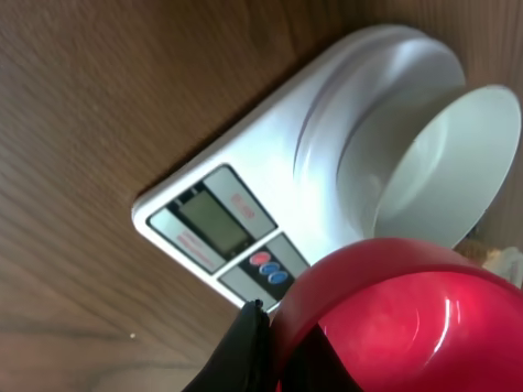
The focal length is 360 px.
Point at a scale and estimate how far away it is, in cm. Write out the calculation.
Pixel: (271, 199)
Opposite edges: (213, 286), (465, 88)
Span in pixels = √((465 - 213)² + (286 - 88)²) = 320 px
Real span ≈ 19.0 cm
Depth = focal length · real span / span in pixels = 360 · 19.0 / 320 = 21.4 cm
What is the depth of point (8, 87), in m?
0.14
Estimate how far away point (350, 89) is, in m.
0.19
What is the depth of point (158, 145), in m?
0.19
